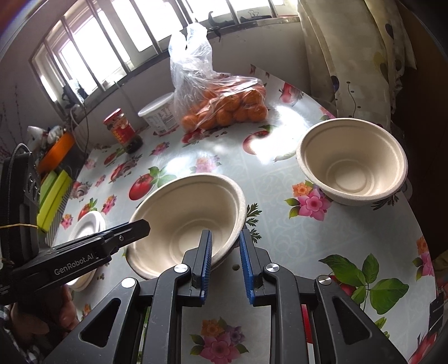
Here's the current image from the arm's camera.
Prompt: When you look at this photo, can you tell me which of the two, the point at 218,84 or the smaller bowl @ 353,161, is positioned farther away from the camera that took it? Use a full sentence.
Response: Between the point at 218,84 and the smaller bowl @ 353,161, the greater distance from the camera belongs to the point at 218,84.

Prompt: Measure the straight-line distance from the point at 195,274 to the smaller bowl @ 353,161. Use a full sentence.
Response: The Euclidean distance from the point at 195,274 to the smaller bowl @ 353,161 measures 8.8 inches.

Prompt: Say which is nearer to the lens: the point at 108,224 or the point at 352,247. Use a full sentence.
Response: Comparing how far the point at 108,224 and the point at 352,247 are from the camera, the nearer is the point at 352,247.

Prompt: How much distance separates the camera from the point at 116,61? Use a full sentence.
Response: From the viewpoint of this photo, the point at 116,61 is 16.2 inches away.

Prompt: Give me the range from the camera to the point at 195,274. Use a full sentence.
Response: Looking through the camera, the point at 195,274 is about 3.0 inches away.

